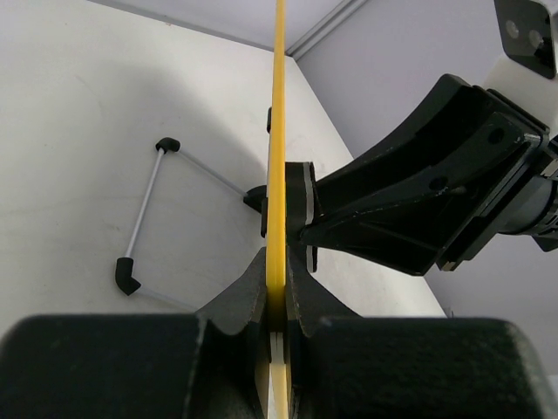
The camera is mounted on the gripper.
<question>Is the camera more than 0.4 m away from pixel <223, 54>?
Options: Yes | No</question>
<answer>Yes</answer>
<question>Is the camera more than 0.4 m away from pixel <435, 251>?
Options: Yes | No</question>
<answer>No</answer>
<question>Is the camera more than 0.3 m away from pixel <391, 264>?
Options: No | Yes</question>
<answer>No</answer>
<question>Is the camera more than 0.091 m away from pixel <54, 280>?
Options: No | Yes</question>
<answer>Yes</answer>
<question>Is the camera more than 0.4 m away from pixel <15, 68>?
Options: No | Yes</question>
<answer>No</answer>
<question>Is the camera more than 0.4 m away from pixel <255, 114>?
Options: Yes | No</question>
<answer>Yes</answer>
